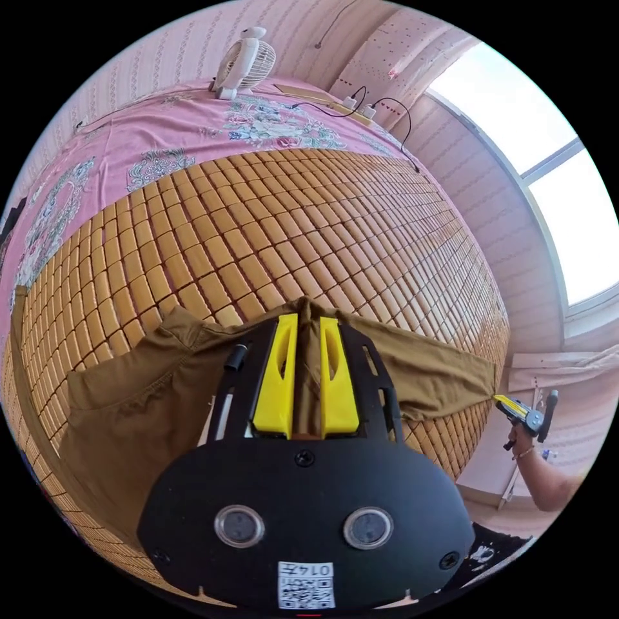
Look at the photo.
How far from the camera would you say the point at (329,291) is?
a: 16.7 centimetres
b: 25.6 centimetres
a
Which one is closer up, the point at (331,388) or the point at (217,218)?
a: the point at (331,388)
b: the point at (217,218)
a
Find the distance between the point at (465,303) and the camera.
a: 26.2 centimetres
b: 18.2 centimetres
a
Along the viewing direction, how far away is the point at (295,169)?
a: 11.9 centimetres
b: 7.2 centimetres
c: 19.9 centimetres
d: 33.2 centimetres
c
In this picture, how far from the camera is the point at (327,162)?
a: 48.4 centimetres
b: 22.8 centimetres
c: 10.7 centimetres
b
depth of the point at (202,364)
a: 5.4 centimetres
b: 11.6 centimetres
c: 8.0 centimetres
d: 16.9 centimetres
b
